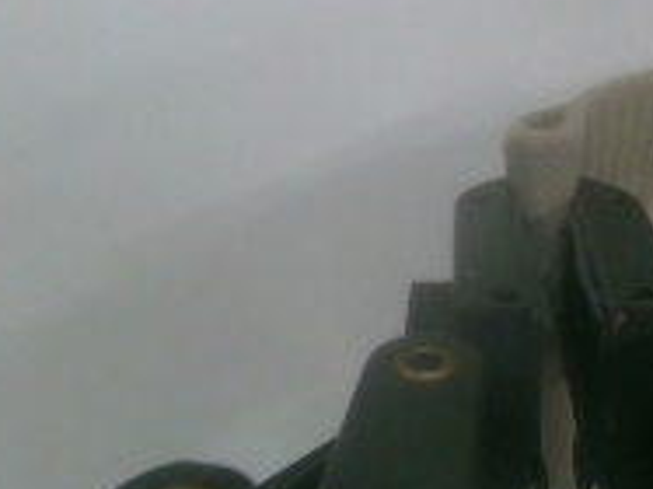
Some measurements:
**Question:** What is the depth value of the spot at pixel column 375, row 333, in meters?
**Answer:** That's 0.164 m.

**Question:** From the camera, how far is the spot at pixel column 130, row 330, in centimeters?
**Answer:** It's about 15.9 cm away.

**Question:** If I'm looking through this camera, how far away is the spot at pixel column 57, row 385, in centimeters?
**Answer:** 15.3 cm or so.

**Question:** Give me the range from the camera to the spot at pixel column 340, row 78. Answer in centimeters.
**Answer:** Looks like 19.9 cm.

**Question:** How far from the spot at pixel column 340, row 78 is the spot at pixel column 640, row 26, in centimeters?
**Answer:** Estimated: 10.3 cm.

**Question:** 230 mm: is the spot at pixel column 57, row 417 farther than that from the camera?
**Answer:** No.

